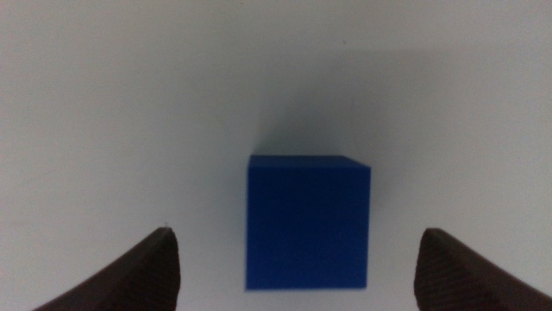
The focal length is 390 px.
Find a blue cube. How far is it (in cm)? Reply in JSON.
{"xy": [308, 221], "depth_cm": 15.0}
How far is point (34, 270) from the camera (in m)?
0.20
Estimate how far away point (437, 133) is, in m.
0.20
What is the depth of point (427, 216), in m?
0.20
